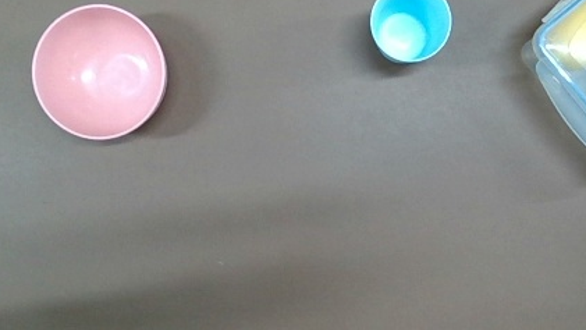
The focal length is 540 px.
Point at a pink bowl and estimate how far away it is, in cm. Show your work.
Position in the image: (98, 64)
Edge pixels: (51, 25), (145, 119)
Size in pixels = √((145 − 51)² + (119 − 25)²) = 133 px
True size ≈ 13.1 cm
Depth = focal length × true size ÷ size in pixels = 540 × 13.1 ÷ 133 = 53.2 cm
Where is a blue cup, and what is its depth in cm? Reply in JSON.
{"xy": [409, 20], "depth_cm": 58.2}
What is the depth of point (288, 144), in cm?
59.2
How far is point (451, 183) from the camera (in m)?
0.593
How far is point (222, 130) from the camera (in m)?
0.591
